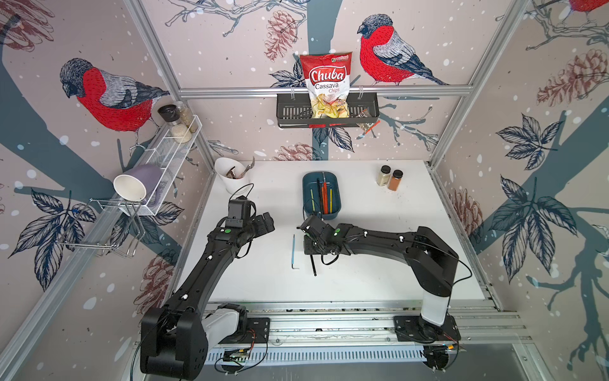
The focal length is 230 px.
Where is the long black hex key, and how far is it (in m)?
(317, 179), 1.133 m
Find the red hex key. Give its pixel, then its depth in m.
(325, 186), 1.107 m
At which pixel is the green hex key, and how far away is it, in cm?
(312, 197), 109.2 cm
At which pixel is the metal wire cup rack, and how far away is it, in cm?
(116, 225), 68.3 cm
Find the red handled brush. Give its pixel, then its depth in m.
(360, 137), 1.183 m
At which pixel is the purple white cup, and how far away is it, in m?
(139, 182), 0.618 m
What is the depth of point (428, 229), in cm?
51.2
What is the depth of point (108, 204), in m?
0.634
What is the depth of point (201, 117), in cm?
106.2
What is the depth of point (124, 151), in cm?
71.9
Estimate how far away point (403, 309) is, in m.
0.813
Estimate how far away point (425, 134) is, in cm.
118.3
